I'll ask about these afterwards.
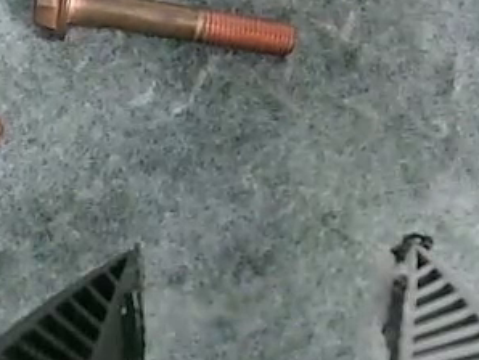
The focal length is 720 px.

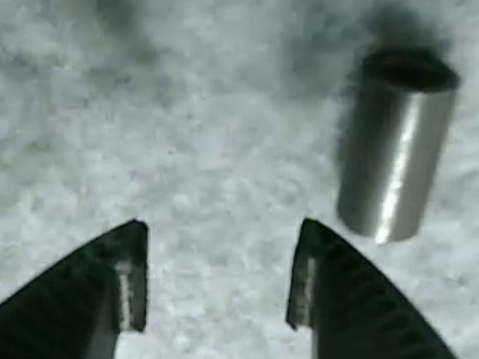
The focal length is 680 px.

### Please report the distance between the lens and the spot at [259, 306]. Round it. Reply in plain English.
About 17 centimetres.

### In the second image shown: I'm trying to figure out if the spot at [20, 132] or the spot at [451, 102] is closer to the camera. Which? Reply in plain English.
Going with the spot at [451, 102].

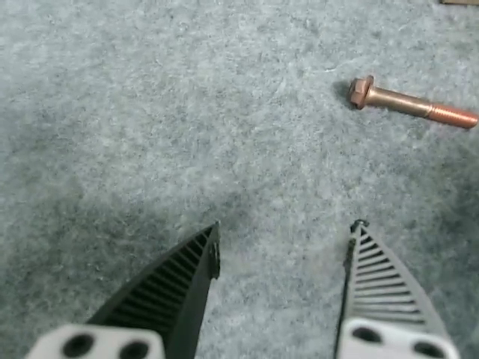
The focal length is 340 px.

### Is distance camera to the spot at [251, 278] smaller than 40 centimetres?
Yes

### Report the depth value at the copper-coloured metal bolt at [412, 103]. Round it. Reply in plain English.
Approximately 20 centimetres.

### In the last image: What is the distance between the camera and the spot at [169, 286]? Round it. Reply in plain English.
Close to 10 centimetres.

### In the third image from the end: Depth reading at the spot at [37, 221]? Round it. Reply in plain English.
Maybe 19 centimetres.

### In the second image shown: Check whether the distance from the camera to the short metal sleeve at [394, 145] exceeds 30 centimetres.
No

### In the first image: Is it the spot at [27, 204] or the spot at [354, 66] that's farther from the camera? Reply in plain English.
The farther one is the spot at [354, 66].

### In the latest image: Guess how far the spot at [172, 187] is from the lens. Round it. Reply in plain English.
That's 20 centimetres.

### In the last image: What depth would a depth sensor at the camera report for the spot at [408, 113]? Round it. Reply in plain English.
Looks like 20 centimetres.

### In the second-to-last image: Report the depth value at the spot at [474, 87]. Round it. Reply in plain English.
The camera is 14 centimetres from the spot at [474, 87].

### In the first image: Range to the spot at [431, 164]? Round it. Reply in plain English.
22 centimetres.

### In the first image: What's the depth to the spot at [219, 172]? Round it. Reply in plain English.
Maybe 20 centimetres.

